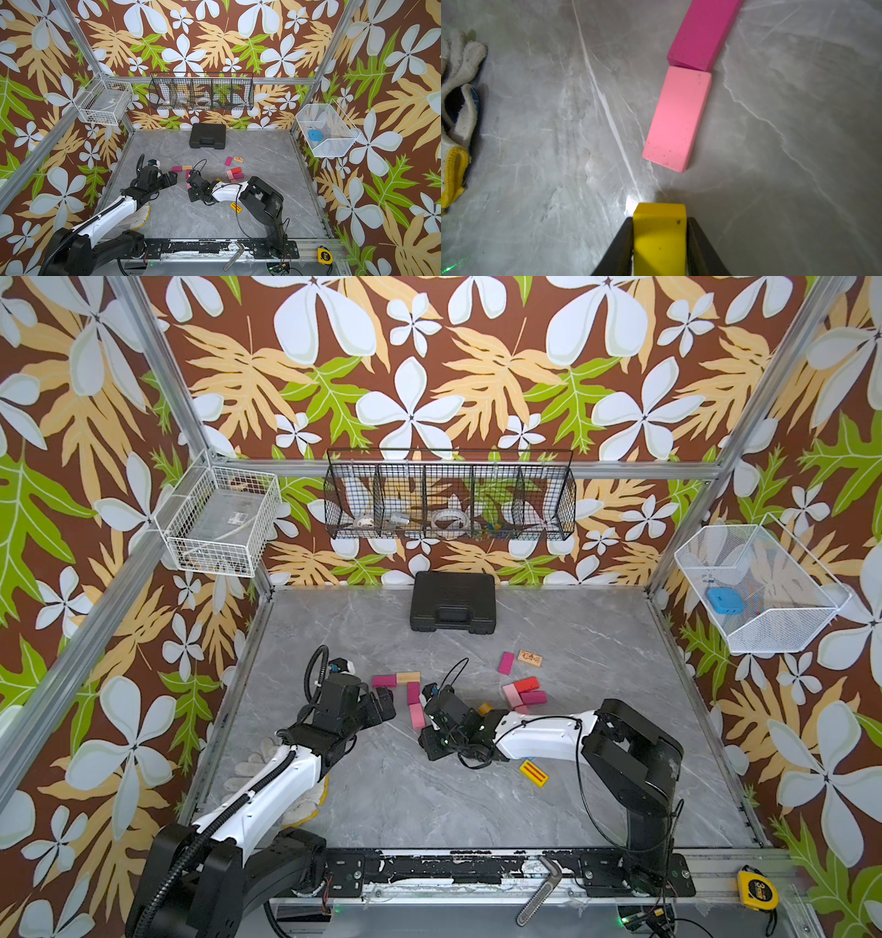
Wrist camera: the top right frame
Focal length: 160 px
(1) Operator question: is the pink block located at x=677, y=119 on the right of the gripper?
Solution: yes
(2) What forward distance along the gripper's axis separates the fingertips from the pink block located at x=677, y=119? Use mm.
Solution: 30 mm
